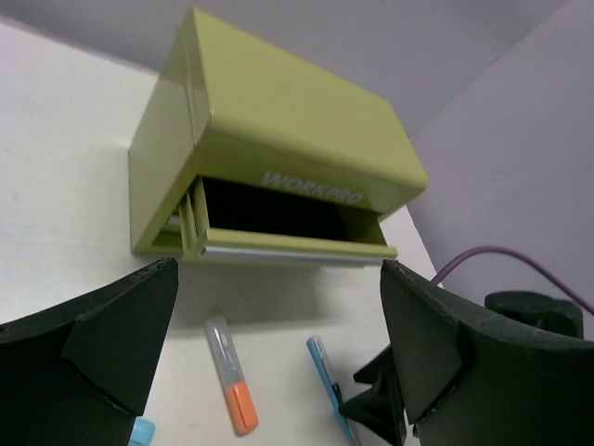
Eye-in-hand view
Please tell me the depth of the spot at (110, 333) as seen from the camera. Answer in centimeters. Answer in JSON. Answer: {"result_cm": 9.6}
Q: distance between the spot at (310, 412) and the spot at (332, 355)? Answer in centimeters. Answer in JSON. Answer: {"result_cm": 8.3}
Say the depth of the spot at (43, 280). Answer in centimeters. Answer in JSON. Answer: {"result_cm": 32.9}
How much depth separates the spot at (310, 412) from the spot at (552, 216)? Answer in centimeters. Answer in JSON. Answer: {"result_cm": 22.2}
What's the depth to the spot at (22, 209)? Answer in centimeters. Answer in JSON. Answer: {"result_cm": 35.1}
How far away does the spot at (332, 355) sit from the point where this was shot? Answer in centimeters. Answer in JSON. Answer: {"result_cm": 47.8}
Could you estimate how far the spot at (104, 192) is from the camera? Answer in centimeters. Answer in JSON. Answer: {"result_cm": 41.0}
